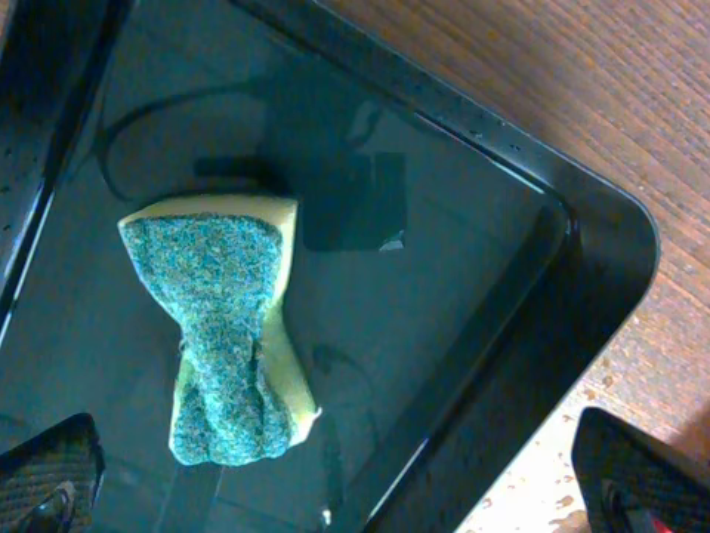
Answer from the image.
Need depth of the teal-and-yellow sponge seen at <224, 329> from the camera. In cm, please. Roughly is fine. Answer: 15 centimetres, roughly.
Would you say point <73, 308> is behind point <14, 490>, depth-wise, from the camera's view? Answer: Yes
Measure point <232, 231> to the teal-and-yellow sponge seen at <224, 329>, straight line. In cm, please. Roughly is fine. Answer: Straight line: 3 centimetres.
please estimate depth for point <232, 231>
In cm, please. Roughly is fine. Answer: That's 14 centimetres.
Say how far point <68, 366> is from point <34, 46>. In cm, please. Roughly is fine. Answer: I get 12 centimetres.
